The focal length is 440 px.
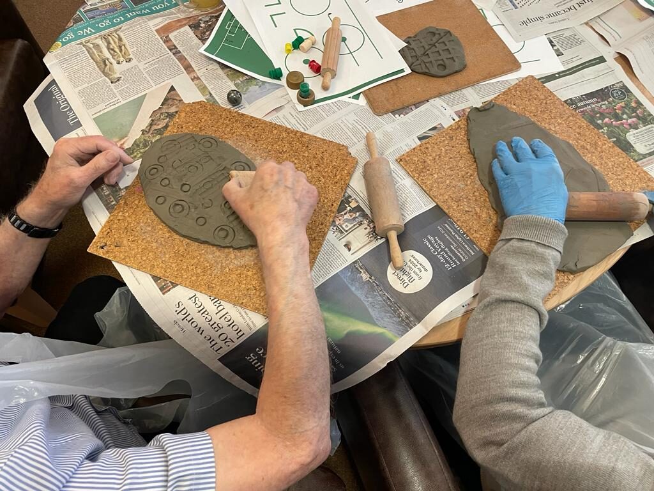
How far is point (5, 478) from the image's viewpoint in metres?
0.47

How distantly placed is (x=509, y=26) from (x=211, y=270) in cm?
96

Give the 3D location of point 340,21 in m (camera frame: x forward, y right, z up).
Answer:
(1.10, 0.03, 0.56)

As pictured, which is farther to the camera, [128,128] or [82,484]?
[128,128]

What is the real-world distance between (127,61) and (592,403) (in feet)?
3.96

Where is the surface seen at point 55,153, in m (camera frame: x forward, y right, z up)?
(0.85, -0.53, 0.18)

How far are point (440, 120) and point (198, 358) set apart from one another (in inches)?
27.9

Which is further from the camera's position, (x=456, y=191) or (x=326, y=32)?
(x=326, y=32)

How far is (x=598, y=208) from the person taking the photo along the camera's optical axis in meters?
0.81

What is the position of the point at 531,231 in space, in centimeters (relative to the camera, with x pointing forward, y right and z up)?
(76, 35, 2)

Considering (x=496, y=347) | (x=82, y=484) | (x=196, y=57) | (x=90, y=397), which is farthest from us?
(x=196, y=57)

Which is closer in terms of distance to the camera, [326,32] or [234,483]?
[234,483]

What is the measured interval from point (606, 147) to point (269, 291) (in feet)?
2.54

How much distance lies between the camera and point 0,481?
46 centimetres

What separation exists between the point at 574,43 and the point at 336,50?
23.5 inches

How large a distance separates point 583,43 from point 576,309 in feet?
2.14

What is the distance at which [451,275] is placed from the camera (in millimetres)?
803

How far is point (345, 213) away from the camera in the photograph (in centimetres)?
87

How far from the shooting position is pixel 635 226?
33.4 inches

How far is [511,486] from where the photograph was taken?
70 centimetres

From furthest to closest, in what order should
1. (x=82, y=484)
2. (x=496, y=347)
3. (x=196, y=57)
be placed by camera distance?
(x=196, y=57) > (x=496, y=347) > (x=82, y=484)

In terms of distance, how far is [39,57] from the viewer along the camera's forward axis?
4.66 feet

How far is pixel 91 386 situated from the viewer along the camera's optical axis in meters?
0.75
